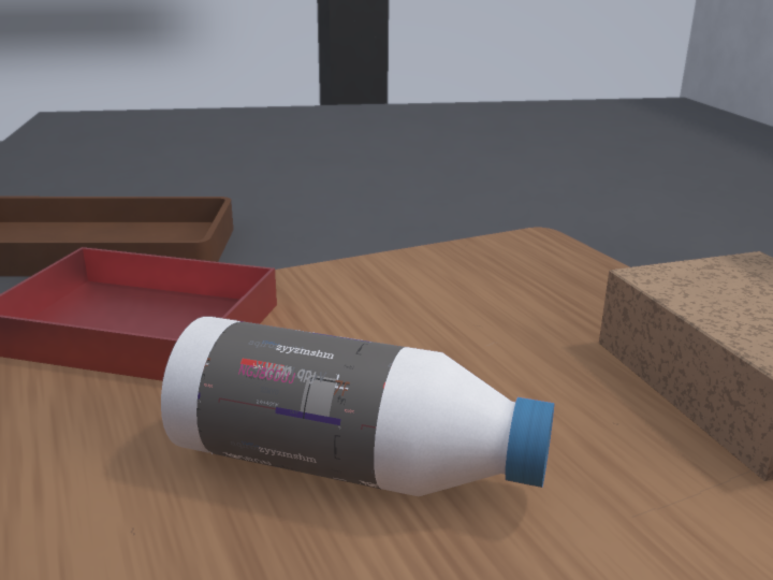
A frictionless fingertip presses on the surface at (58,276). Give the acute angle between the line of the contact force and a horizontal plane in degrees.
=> 0
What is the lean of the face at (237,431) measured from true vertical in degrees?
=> 0
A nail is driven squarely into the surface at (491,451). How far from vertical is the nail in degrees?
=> 80
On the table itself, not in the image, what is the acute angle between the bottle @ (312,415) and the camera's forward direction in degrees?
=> 73
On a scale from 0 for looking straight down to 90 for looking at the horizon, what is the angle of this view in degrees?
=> 66
